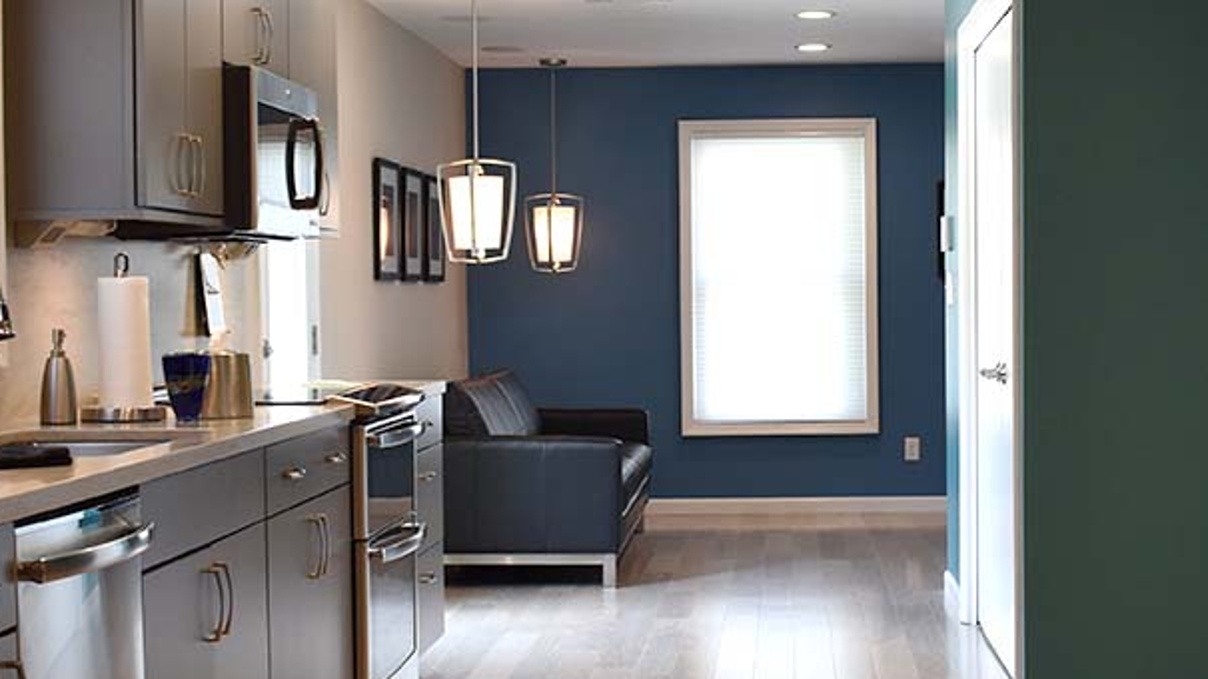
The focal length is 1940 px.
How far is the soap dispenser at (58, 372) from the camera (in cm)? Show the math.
Edges: (59, 328), (58, 428)
Actual span ≈ 22.3 cm
Span in pixels = √((59 - 58)² + (428 - 328)²) = 100 px
Distance from the camera = focal length × actual span / span in pixels = 1940 × 22.3 / 100 = 432.6 cm
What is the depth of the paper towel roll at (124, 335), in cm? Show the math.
Edges: (121, 275), (128, 409)
Actual span ≈ 31.4 cm
Span in pixels = √((128 - 121)² + (409 - 275)²) = 134 px
Distance from the camera = focal length × actual span / span in pixels = 1940 × 31.4 / 134 = 454.6 cm
